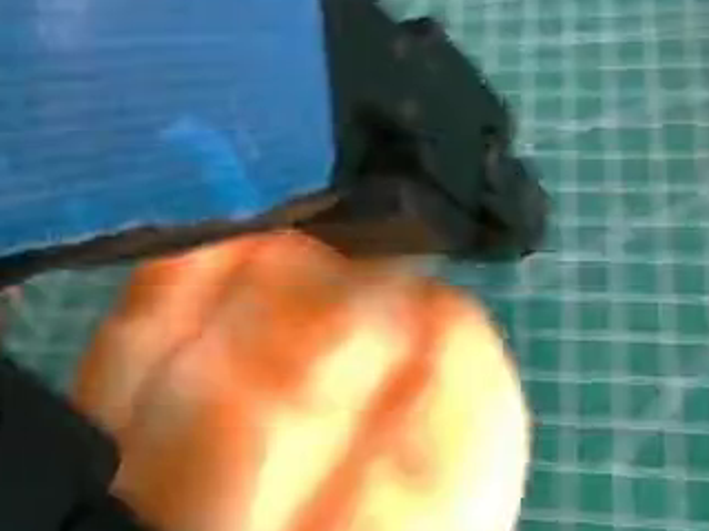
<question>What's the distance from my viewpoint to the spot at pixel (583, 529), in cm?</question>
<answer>I'd estimate 15.5 cm.</answer>
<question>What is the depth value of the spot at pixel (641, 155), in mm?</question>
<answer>That's 203 mm.</answer>
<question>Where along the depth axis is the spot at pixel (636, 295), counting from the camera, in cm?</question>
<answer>18.2 cm, roughly.</answer>
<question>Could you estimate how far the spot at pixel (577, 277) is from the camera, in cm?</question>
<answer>About 18.6 cm from the camera.</answer>
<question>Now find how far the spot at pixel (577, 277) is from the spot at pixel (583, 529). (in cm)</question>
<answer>About 5.5 cm apart.</answer>
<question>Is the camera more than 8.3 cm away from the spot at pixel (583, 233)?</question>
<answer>Yep</answer>
